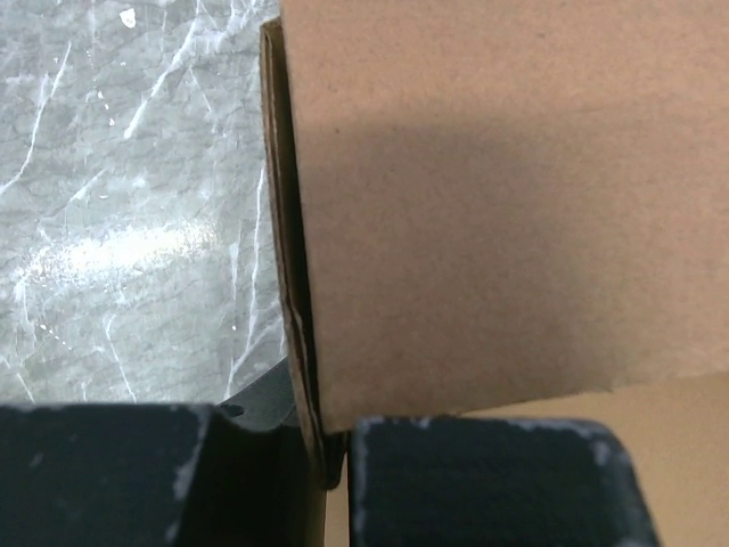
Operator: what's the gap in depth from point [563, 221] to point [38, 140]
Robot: 16.8 centimetres
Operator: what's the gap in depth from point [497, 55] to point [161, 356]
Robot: 18.2 centimetres
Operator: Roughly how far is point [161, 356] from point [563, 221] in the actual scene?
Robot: 24.8 centimetres
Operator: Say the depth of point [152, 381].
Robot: 26.0 centimetres
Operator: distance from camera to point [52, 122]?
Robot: 24.4 centimetres
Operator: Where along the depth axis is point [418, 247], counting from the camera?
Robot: 7.4 centimetres
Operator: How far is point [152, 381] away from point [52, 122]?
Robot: 15.5 centimetres
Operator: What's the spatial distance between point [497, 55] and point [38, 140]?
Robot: 26.2 centimetres
